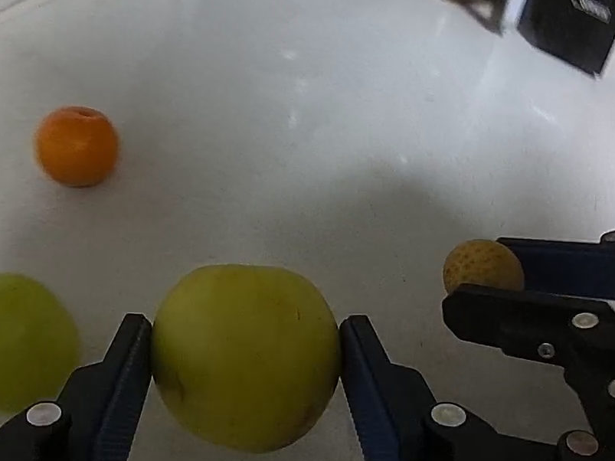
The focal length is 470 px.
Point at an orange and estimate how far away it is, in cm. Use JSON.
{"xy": [78, 140], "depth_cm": 21.0}
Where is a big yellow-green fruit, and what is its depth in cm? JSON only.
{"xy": [243, 341], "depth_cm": 10.2}
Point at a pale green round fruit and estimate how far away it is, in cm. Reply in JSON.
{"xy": [10, 344], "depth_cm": 13.0}
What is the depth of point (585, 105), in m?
0.340
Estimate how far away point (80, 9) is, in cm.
37.3
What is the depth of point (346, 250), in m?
0.216
